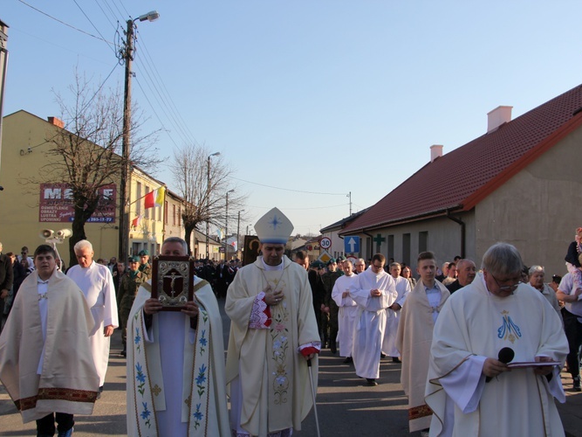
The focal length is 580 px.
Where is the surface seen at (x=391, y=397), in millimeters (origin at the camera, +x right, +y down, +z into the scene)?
(1454, 2585, 8458)

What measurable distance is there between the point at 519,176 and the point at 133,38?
1278cm

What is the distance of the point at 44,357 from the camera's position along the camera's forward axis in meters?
5.16

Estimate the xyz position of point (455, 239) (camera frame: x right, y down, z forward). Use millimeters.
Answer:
(5236, 683, 18629)

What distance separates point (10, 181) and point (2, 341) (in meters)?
29.5

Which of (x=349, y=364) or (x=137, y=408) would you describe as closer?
(x=137, y=408)

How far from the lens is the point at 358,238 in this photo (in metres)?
25.6

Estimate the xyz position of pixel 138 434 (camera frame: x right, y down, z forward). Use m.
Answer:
(-1.18, 1.66, 4.50)

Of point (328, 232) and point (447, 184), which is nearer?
point (447, 184)

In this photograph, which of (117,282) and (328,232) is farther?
(328,232)

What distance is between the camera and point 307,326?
17.9ft

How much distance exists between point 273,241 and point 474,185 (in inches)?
575

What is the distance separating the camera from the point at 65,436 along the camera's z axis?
5188mm

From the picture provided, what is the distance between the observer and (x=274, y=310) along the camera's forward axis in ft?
17.9

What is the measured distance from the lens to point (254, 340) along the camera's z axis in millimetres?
5368

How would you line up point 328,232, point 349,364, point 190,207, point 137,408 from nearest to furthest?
point 137,408 → point 349,364 → point 190,207 → point 328,232

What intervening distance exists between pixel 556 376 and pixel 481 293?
26.5 inches

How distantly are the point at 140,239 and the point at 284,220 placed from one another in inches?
1291

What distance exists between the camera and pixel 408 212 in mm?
24114

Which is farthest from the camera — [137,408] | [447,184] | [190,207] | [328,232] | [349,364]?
[328,232]

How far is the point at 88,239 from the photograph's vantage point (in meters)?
32.7

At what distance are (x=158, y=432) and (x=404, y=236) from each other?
21.3 meters

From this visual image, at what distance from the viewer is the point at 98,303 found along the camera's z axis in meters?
7.92
